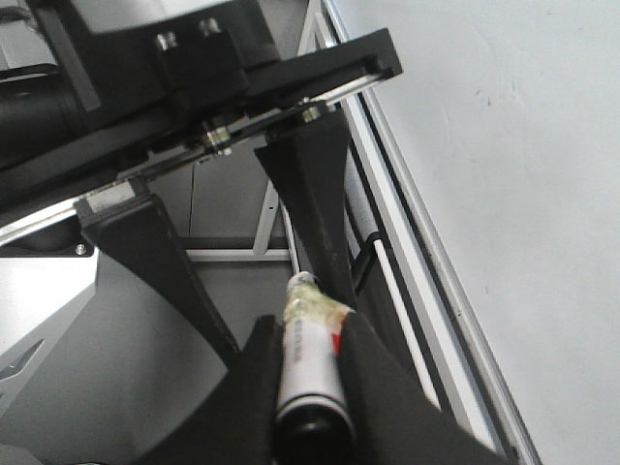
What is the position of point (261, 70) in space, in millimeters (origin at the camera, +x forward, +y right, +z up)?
(146, -16, 47)

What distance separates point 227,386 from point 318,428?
1.7 centimetres

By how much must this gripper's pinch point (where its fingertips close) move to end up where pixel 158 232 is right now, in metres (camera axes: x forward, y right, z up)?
(0.024, -0.047, 0.029)

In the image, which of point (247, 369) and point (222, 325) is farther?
point (222, 325)

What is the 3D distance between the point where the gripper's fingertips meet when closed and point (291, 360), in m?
0.016

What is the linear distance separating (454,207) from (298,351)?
0.320 metres

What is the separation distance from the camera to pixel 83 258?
1.406 feet

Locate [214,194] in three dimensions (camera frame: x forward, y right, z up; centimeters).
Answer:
(109.7, -23.0, 6.5)

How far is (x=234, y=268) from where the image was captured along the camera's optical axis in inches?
51.81

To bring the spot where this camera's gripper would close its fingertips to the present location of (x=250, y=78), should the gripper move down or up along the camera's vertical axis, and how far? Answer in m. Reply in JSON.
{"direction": "up", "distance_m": 0.075}

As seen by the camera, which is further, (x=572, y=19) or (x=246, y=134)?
(x=572, y=19)

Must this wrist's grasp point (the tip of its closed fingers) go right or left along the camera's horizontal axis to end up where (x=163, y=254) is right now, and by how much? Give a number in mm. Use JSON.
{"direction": "left", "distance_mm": 46}

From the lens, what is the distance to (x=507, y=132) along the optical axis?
339 millimetres

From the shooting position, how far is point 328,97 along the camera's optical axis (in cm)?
15.9

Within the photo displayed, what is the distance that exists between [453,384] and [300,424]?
1.144ft

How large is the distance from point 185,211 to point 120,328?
12.53 inches

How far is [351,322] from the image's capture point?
0.348ft

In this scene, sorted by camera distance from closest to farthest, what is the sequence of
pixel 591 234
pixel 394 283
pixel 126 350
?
pixel 591 234 < pixel 394 283 < pixel 126 350

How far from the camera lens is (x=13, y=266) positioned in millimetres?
411

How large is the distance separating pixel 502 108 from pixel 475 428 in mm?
243

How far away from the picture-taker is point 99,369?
1.063 m

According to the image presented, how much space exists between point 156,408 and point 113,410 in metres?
0.086

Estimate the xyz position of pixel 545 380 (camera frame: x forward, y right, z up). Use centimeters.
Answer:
(30.4, 14.7, -10.0)

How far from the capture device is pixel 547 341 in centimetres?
30.2

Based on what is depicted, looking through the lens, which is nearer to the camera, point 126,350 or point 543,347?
point 543,347

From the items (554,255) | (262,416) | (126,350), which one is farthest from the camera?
(126,350)

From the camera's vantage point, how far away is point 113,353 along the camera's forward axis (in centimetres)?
109.5
